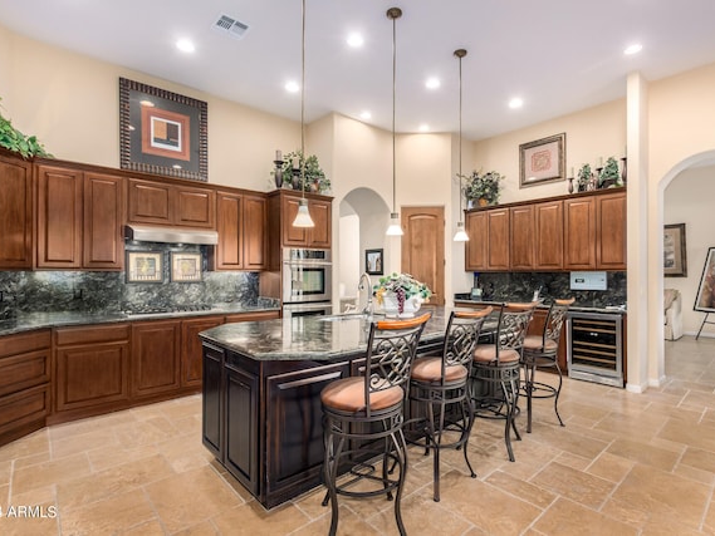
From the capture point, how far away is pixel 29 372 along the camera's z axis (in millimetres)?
3294

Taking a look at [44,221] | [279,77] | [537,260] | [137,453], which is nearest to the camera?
[137,453]

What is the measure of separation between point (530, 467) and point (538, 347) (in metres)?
1.05

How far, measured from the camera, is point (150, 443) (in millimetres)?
3122

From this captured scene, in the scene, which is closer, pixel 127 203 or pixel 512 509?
pixel 512 509

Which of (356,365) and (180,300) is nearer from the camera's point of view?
(356,365)

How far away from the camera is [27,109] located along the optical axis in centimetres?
383

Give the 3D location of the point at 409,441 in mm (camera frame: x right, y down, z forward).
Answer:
(400, 1333, 2923)

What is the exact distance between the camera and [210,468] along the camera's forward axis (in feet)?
8.95

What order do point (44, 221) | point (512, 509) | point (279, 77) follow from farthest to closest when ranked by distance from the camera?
point (279, 77) > point (44, 221) > point (512, 509)

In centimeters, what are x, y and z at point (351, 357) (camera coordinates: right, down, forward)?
(-4, 59, 253)

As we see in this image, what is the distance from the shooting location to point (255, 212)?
16.6 ft

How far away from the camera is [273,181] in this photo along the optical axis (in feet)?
18.2

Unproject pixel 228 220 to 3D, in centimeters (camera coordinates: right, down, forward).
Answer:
(-160, -59, 481)

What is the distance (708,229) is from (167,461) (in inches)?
370

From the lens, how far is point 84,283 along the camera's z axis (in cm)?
417

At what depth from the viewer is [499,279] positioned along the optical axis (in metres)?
6.23

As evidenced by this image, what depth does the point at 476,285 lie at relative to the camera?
648 cm

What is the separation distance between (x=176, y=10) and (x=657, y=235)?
5.55m

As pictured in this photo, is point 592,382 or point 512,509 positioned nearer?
point 512,509

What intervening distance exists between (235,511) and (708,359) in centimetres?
687

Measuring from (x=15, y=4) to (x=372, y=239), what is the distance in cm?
480

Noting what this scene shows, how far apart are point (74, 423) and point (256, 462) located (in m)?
2.39
